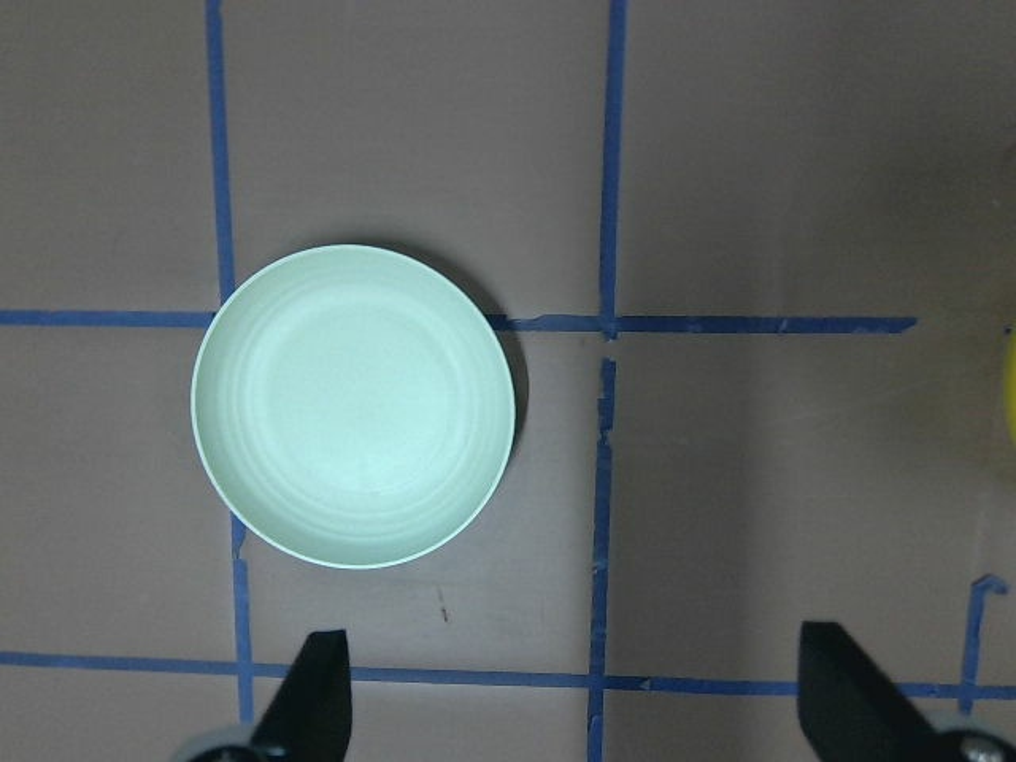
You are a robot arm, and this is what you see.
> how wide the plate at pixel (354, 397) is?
Approx. 19.8 centimetres.
